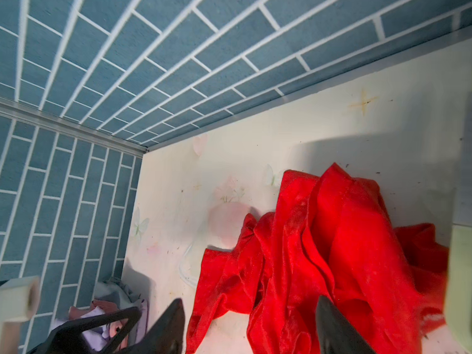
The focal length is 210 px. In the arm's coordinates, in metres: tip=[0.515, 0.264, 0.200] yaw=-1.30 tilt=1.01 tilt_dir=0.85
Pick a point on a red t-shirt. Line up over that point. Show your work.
Red t-shirt: pixel (331, 250)
Going straight down, the gripper lands at: (333, 284)
Offset right in the image ≈ 0.003 m
Offset up in the image ≈ 0.024 m
Image right, in the arm's axes = (cos(yaw), sin(yaw)) = (cos(-1.30), sin(-1.30)) = (0.267, -0.964)
Image up, in the arm's axes = (-sin(yaw), cos(yaw)) = (0.964, 0.267)
Move = offset right · image right + offset up · image up = 0.003 · (0.267, -0.964) + 0.024 · (0.964, 0.267) = (0.024, 0.004) m
Target = tip + move = (0.515, 0.264) + (0.024, 0.004) = (0.539, 0.268) m
Length of the move = √(0.024² + 0.004²) = 0.024 m
Lined up to begin with (within 0.02 m)? 0.024 ≥ 0.02, so no
